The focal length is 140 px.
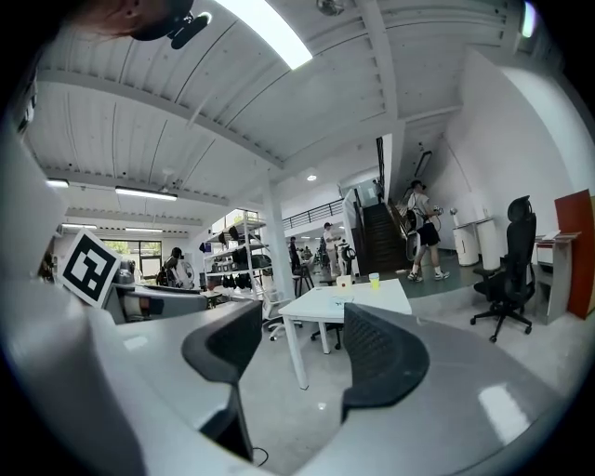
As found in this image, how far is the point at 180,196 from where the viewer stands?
2.41 meters

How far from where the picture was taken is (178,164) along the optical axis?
5.781 ft

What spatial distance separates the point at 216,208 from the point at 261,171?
2.13m

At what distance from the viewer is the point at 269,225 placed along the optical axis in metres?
2.49

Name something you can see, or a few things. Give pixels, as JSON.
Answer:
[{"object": "table", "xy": [359, 300]}]

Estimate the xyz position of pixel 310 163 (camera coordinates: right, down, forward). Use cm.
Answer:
(15.7, -122.2, 222.8)

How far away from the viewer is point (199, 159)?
72.42 inches

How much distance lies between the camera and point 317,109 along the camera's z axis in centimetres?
144.4

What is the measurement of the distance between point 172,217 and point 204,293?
3135mm

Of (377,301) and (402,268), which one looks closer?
(377,301)

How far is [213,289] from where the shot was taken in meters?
2.40

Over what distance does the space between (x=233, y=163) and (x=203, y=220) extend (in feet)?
10.79

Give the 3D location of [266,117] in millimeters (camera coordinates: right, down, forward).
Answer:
(-444, -1509, 1463)

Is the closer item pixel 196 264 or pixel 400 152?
pixel 400 152

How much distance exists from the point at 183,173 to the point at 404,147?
4.38 m

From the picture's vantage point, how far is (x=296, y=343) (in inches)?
33.21

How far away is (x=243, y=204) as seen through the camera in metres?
3.25

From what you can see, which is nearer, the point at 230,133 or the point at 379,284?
the point at 379,284
